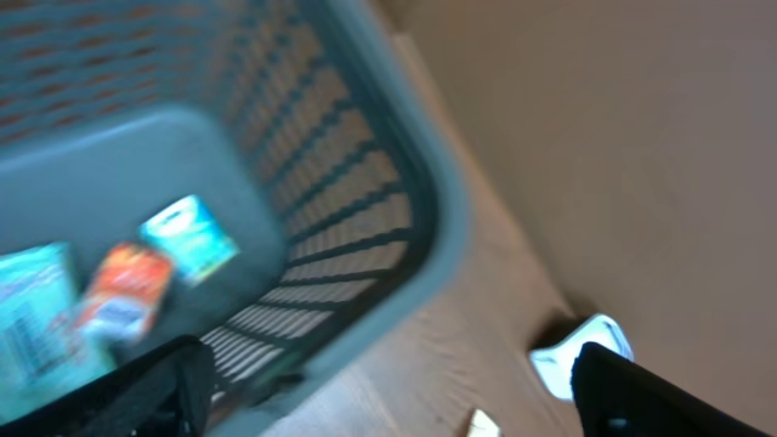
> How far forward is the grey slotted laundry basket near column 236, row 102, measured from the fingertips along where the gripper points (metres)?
0.330
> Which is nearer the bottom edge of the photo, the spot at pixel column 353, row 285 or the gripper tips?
the gripper tips
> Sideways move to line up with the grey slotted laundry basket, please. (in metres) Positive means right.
-0.153
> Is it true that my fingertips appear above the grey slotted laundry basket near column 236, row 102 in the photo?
no
